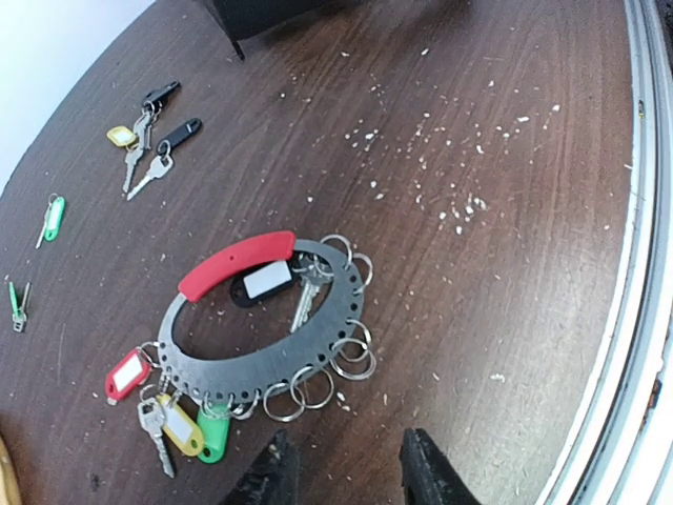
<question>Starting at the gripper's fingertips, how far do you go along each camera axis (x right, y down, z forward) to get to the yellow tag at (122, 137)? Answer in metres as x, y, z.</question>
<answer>[-0.225, -0.178, 0.197]</answer>
